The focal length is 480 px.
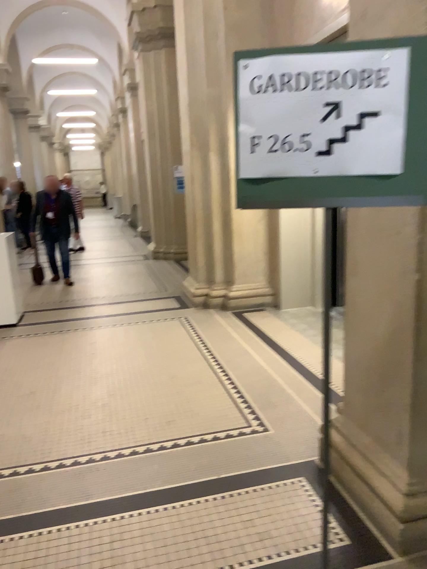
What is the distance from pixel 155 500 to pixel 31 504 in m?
0.60

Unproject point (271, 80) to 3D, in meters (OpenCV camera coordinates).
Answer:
(0.14, -0.52, 1.21)

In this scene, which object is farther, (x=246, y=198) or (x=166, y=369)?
(x=166, y=369)

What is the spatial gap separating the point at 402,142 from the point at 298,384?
8.35ft

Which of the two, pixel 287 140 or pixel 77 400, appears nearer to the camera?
pixel 287 140

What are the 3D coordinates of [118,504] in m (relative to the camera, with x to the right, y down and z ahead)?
(-0.46, 1.05, 2.26)

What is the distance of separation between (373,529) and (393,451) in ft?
1.12

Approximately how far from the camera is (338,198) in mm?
1240

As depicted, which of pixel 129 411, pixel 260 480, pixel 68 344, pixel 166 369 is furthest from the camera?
pixel 68 344

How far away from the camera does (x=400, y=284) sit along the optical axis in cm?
185

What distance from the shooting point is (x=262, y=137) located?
124cm

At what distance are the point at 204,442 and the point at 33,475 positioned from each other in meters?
0.94

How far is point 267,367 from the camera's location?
3.83 meters

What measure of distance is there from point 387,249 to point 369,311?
32cm

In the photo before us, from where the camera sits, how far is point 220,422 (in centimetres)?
300

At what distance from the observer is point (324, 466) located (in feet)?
8.16

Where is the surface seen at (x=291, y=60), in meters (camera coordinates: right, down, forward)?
(0.19, -0.56, 1.20)

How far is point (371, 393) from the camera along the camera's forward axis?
2.17 metres

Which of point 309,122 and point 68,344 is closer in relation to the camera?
point 309,122

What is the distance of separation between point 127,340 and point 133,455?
79.7 inches

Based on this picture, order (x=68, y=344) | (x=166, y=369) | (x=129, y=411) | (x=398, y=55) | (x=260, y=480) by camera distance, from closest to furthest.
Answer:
(x=398, y=55) < (x=260, y=480) < (x=129, y=411) < (x=166, y=369) < (x=68, y=344)

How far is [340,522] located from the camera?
2086 mm

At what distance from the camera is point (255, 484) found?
7.75ft
